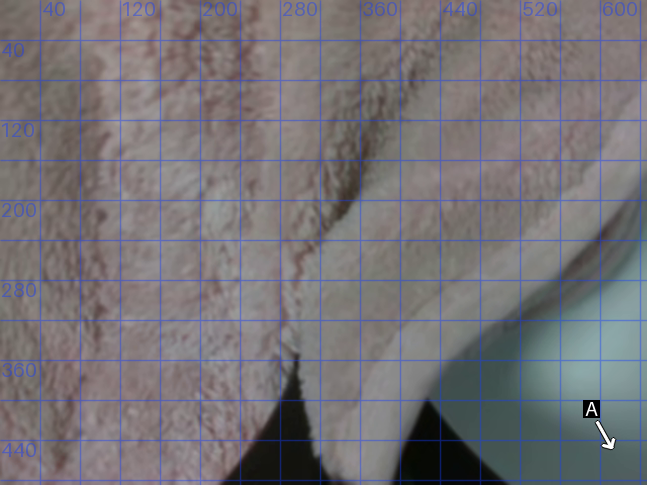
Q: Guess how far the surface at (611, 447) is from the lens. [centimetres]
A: 14.4
